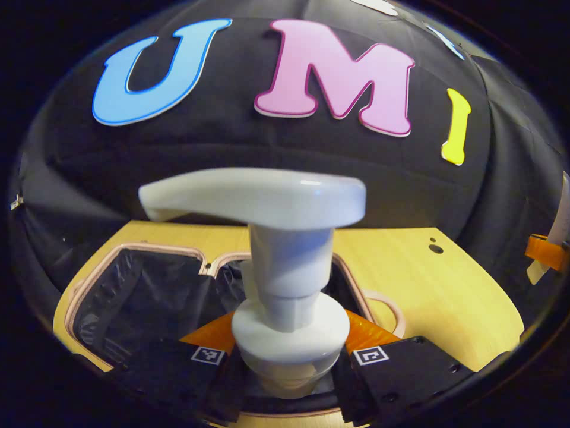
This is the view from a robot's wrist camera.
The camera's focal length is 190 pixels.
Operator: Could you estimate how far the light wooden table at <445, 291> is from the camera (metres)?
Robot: Approx. 0.303 m.
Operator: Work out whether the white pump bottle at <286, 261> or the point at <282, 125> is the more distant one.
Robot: The point at <282, 125>.
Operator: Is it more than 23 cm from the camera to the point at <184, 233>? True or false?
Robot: True.
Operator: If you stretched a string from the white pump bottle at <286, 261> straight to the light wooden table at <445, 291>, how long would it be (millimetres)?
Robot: Approx. 498 mm.
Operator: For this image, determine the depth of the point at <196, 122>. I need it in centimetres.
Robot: Approx. 30.9 cm.
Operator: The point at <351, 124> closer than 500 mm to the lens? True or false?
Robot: True.
